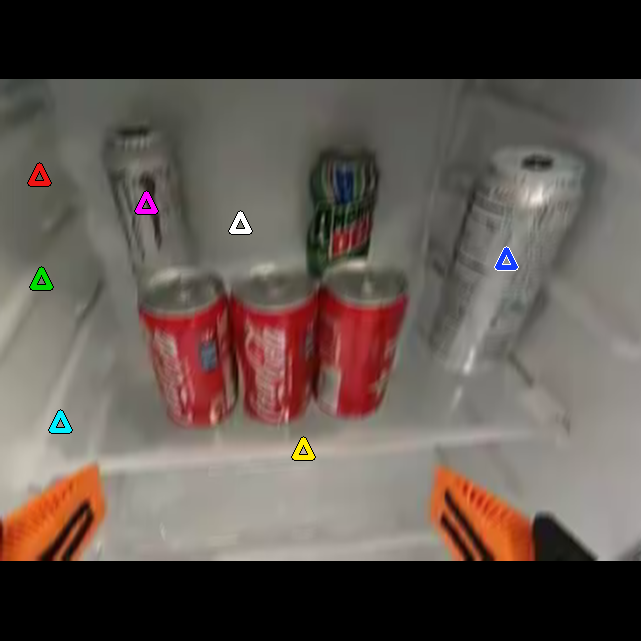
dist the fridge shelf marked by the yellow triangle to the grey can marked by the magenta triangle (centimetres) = 23.8
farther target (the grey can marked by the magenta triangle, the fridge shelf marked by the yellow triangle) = grey can
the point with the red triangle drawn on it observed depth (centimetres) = 33.4
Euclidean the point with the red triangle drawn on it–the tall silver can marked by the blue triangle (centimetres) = 36.1
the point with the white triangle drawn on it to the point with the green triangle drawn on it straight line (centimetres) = 21.1
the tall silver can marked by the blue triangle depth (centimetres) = 30.1
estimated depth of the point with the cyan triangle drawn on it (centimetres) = 30.3
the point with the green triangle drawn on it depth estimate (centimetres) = 31.5
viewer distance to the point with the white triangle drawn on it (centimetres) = 46.2
